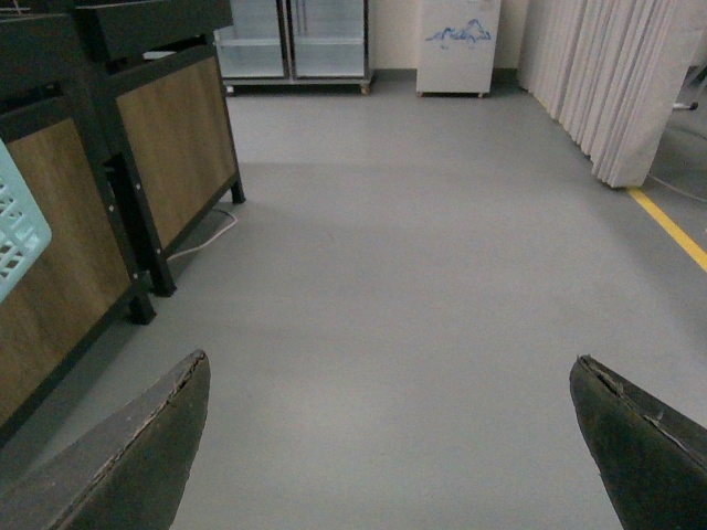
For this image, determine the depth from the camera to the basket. 57.2 centimeters
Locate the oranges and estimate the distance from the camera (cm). No oranges in view, so I can't say.
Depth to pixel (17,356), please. 79.0 centimeters
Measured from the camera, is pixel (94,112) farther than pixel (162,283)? Nope
